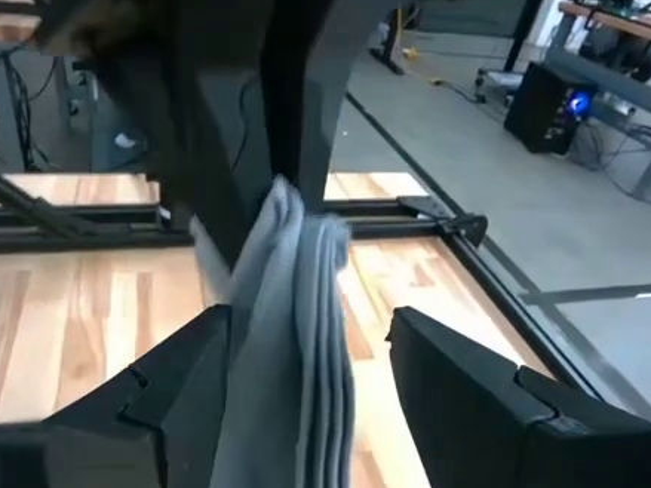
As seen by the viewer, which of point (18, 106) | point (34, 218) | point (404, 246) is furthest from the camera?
point (18, 106)

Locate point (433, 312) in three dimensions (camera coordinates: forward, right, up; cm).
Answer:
(57.9, 12.4, -8.0)

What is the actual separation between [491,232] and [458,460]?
2.550m

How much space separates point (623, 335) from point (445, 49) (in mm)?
4089

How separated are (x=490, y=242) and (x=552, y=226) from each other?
47.8 centimetres

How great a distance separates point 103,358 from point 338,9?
16.83 inches

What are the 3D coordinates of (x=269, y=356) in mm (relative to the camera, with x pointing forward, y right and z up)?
(103, -12, -24)

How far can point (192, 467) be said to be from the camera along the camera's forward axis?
0.233 ft

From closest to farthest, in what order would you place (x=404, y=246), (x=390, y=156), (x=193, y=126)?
(x=193, y=126) → (x=404, y=246) → (x=390, y=156)

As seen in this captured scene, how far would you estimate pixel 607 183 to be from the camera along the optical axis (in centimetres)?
325.4

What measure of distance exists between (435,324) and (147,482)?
0.064 meters

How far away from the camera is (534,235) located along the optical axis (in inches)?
100.75

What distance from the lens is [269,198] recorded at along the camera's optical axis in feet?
0.335

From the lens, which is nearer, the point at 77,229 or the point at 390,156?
the point at 77,229

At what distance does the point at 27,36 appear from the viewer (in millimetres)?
1277

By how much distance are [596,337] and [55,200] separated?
6.557 feet

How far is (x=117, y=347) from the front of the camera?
0.447m

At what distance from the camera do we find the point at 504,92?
4299 millimetres

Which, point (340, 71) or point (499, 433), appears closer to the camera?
point (499, 433)

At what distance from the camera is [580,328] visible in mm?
2003

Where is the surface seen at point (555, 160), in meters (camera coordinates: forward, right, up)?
(3.422, 1.535, 0.559)

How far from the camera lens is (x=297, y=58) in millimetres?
99
